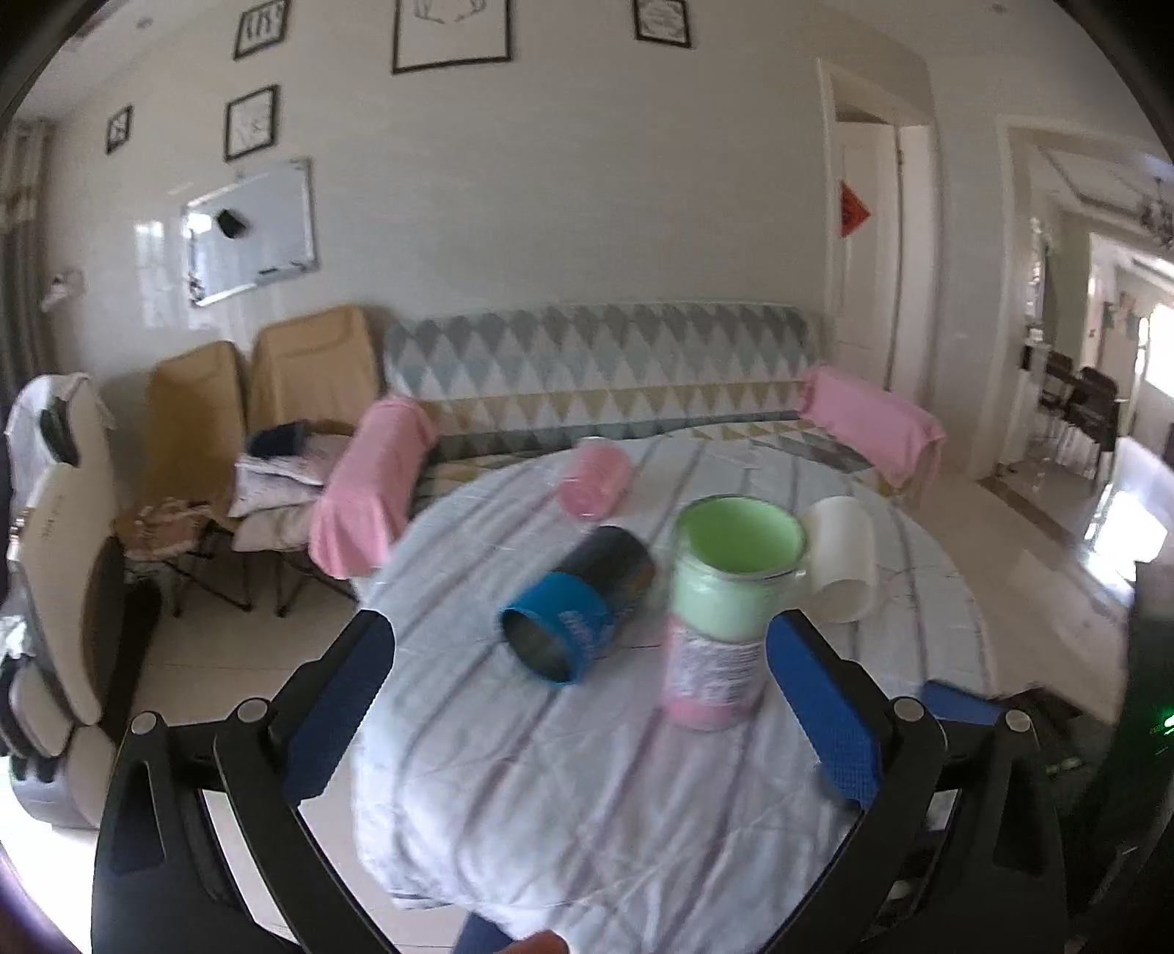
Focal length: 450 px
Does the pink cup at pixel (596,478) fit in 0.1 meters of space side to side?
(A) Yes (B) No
A
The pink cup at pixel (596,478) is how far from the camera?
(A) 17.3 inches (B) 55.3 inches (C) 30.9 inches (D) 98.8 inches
A
